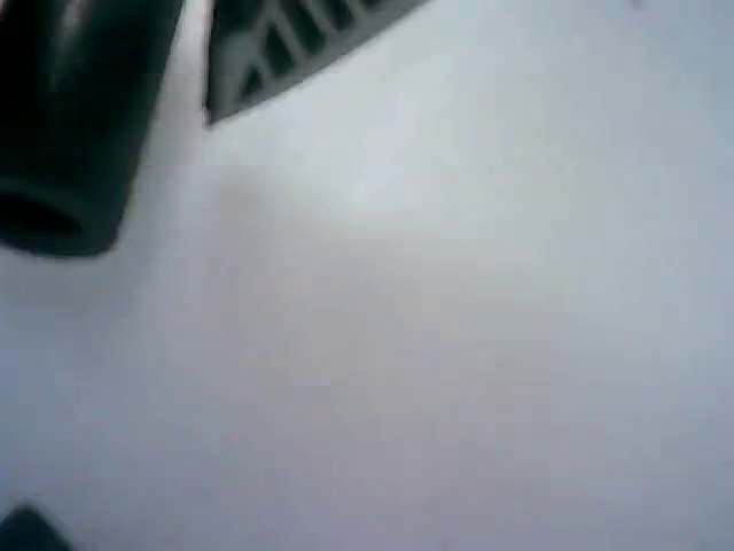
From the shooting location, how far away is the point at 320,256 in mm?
153

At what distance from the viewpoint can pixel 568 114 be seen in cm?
13.9

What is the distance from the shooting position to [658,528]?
182mm

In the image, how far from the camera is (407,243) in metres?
0.151

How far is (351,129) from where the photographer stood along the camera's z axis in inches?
5.56

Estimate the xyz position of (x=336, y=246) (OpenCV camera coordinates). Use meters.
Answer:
(-0.007, -0.006, 0.152)

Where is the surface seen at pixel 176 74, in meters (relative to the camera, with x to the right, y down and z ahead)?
(-0.048, -0.051, 0.137)

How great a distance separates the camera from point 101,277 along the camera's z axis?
0.156 meters

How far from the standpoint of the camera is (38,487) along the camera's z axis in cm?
18.2

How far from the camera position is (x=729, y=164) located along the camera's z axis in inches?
5.57
